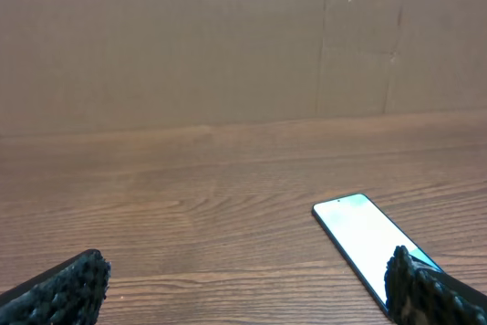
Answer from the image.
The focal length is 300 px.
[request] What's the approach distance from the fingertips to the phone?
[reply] Approx. 7.2 inches.
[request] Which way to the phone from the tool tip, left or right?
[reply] right
